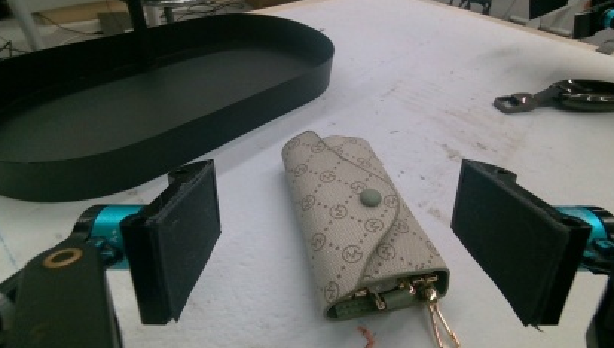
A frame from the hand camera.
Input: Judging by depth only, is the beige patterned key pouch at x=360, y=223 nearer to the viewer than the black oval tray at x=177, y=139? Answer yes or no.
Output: Yes.
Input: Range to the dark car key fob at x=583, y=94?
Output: 31.2cm.
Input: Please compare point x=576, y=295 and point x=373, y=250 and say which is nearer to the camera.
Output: Point x=373, y=250.
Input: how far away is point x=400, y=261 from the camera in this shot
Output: 13.8cm.
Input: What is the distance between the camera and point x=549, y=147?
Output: 26.5cm.
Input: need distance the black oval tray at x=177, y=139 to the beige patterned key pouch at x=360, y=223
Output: 12.5cm.
